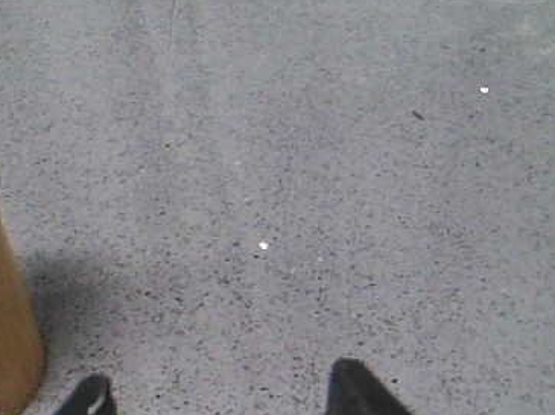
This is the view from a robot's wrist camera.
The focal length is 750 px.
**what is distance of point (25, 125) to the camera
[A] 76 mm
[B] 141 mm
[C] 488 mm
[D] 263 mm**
C

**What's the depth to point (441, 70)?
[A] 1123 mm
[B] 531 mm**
B

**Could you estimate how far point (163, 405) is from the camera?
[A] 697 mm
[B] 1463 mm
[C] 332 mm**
C

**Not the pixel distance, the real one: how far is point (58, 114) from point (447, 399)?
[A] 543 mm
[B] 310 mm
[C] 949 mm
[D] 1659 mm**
B

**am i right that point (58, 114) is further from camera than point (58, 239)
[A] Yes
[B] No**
A

